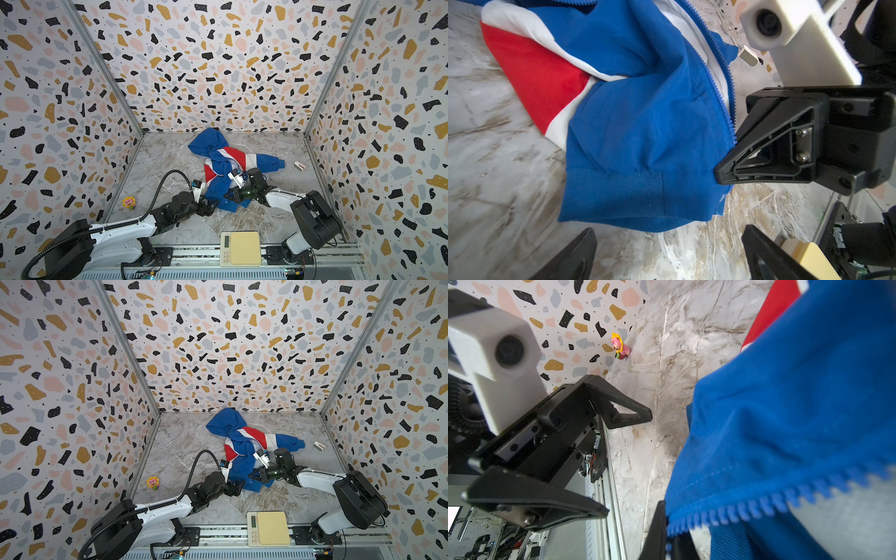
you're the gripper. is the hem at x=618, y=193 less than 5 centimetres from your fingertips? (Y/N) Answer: N
